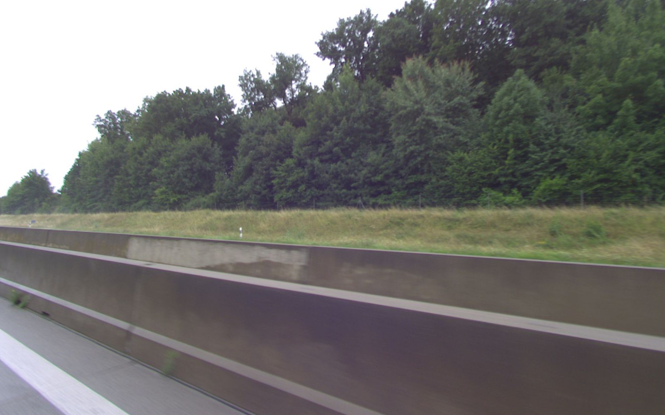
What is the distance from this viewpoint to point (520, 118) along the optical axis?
35.6 m

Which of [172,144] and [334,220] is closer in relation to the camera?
[334,220]

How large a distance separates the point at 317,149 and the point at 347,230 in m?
20.6

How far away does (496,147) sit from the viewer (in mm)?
35474

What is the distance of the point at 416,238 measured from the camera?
2776 cm

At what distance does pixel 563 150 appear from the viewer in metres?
32.9

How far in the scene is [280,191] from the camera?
50.8m

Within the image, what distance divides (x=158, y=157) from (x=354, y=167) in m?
43.4

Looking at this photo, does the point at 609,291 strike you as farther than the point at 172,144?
No

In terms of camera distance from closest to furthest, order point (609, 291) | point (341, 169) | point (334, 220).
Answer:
point (609, 291) < point (334, 220) < point (341, 169)

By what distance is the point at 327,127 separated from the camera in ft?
156

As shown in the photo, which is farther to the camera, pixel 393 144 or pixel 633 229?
pixel 393 144

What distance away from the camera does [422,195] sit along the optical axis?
40.2 metres

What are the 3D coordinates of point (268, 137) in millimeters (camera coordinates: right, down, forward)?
(-8805, -9315, 56183)

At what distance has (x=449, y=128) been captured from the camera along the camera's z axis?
39943 millimetres

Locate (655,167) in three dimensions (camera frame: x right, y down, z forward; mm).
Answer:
(22918, -2764, 31578)

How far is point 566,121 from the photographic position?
3527 centimetres

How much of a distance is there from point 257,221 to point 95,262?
2895 centimetres

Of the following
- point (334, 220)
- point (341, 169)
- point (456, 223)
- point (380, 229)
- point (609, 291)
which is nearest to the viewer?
point (609, 291)

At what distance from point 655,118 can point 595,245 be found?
1917cm

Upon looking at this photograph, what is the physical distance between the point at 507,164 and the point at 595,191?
6.82m

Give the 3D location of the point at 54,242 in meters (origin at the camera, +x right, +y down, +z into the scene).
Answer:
(-9.44, 1.15, 13.43)

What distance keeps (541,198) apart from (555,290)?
3194 cm
